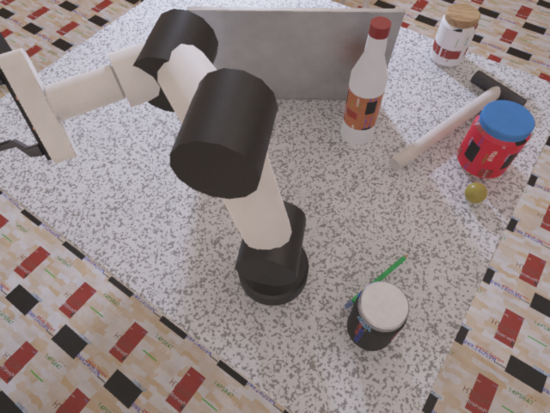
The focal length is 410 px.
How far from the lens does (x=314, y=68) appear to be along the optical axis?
2.462 ft

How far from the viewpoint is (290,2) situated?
3.336ft

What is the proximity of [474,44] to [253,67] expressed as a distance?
1.778 m

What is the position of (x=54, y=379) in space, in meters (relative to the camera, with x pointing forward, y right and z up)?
(1.266, -0.676, -0.529)

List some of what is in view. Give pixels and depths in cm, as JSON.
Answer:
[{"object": "pen", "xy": [380, 278], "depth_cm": 62.2}, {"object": "ball", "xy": [475, 193], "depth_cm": 67.2}, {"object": "laptop", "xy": [296, 46], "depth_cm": 70.3}, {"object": "hammer", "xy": [458, 118], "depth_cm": 76.8}]

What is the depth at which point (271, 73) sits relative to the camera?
30.23 inches

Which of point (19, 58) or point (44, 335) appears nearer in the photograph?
point (19, 58)

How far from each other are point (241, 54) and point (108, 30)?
1.429 ft

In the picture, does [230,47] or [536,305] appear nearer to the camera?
[230,47]

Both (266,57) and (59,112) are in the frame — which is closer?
(59,112)

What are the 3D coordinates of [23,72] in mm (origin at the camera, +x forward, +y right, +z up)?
(431, -263, 140)

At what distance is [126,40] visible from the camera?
94.7 centimetres

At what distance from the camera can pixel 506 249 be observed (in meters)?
1.471

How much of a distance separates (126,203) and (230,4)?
59.6 cm

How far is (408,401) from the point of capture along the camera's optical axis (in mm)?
538

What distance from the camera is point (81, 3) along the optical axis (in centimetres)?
232.8

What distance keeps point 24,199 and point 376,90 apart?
0.626 meters

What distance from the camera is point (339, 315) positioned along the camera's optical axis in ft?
1.969
